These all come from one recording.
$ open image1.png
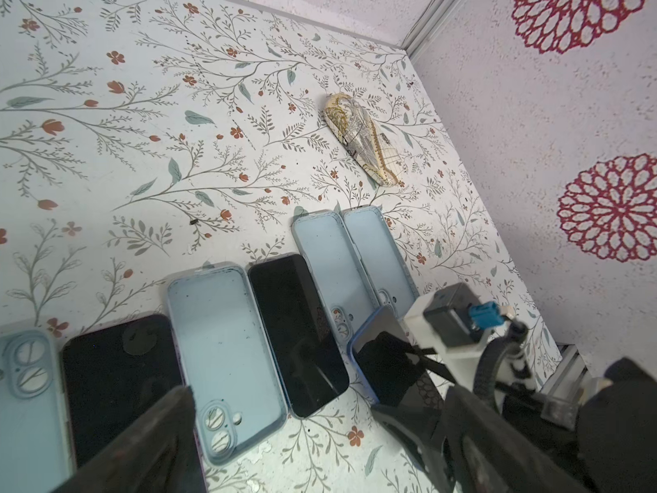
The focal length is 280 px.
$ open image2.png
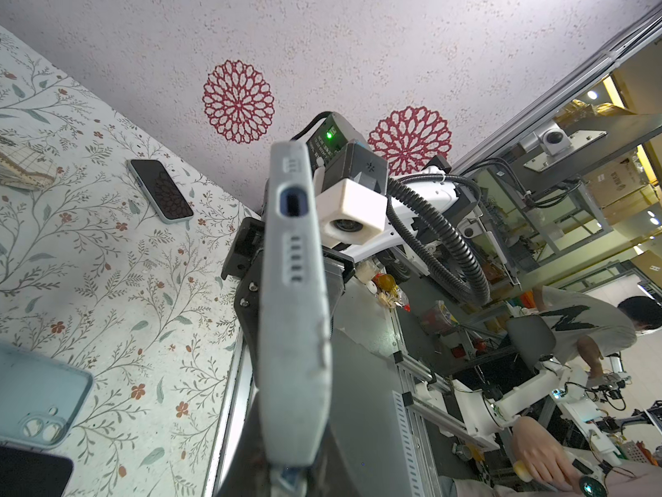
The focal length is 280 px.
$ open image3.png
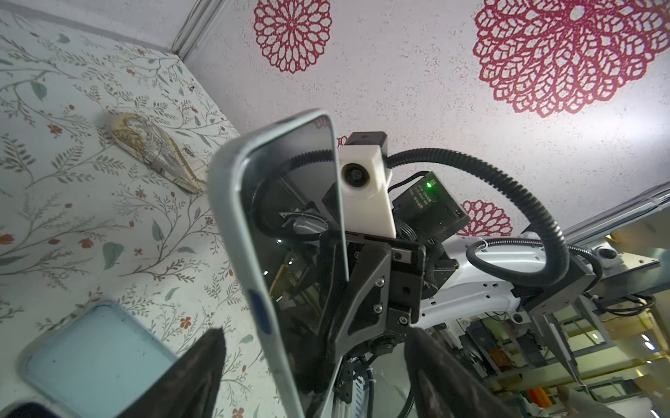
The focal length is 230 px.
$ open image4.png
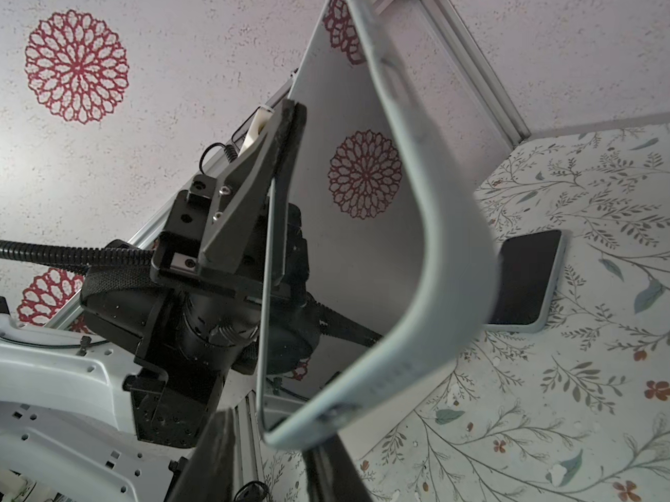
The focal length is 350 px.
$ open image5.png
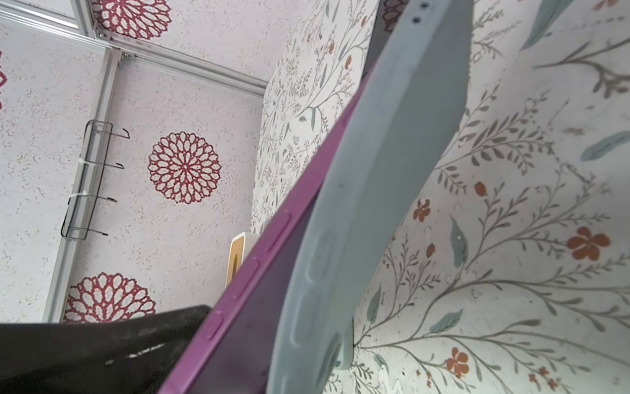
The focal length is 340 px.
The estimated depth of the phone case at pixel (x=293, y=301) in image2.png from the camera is 5.9 cm.
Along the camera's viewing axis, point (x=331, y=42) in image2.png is 57.0 cm out.
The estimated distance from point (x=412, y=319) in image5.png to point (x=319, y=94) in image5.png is 34.3 cm.
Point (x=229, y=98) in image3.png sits 69.0 cm from the camera.
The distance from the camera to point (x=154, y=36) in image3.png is 57.2 cm.
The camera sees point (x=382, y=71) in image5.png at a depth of 9.3 cm.
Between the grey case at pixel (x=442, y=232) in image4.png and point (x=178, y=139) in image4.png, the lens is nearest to the grey case at pixel (x=442, y=232) in image4.png.
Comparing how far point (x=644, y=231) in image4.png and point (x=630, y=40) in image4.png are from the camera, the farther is point (x=630, y=40) in image4.png.
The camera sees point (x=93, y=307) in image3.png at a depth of 22.9 cm.
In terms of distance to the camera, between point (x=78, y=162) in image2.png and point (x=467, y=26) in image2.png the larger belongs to point (x=467, y=26) in image2.png.
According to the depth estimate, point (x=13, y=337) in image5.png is 9.7 cm from the camera.
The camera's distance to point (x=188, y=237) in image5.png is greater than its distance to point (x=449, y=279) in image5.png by 56.7 cm.
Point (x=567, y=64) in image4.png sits 62.0 cm from the camera.
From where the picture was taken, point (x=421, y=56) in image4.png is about 71.3 cm away.
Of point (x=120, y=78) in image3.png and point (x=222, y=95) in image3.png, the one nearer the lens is point (x=120, y=78) in image3.png.
